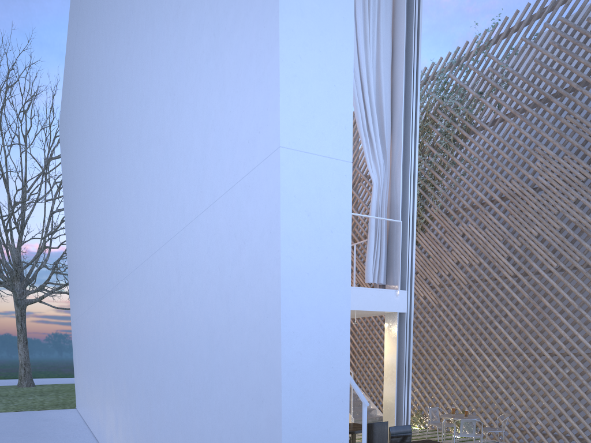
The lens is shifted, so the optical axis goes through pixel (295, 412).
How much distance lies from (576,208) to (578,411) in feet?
5.90

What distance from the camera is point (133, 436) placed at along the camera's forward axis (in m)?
2.98

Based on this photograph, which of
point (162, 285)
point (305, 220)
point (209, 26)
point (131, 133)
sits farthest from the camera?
point (131, 133)

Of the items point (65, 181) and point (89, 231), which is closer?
point (89, 231)

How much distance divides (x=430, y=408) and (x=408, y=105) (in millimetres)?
2656

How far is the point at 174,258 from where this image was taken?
6.10 feet

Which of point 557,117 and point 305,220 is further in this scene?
point 557,117

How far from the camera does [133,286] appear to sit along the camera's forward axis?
105 inches

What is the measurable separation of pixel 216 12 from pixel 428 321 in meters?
4.71

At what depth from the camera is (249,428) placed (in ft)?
4.25

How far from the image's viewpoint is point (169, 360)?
2.04 metres

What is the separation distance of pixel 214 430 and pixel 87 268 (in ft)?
13.4

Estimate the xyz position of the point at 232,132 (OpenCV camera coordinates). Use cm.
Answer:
(-17, -75, 127)

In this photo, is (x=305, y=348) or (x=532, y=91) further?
(x=532, y=91)

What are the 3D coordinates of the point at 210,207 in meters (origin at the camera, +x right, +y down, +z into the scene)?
(-0.26, -0.63, 1.46)

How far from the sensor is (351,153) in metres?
1.12

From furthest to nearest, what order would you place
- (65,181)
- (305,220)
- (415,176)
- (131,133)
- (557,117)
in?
1. (65,181)
2. (557,117)
3. (415,176)
4. (131,133)
5. (305,220)

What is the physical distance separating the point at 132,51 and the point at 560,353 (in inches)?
159

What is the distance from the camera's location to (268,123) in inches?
42.5

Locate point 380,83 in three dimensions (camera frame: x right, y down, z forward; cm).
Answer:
(62, -238, 344)

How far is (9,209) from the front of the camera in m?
12.2

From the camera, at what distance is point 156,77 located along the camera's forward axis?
6.35 feet

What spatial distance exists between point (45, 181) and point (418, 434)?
10.4m
